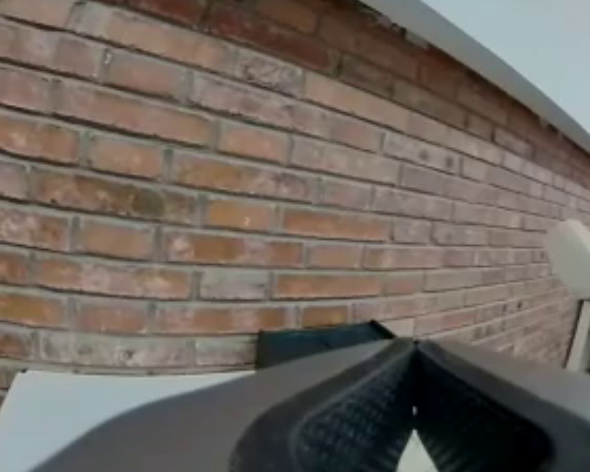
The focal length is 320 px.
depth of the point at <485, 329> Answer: Its depth is about 878 mm.
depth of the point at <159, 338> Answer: Its depth is about 538 mm.
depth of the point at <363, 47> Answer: Its depth is about 539 mm.
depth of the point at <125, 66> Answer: Its depth is about 432 mm.
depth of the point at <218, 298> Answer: Its depth is about 559 mm.
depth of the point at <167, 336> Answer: Its depth is about 543 mm.
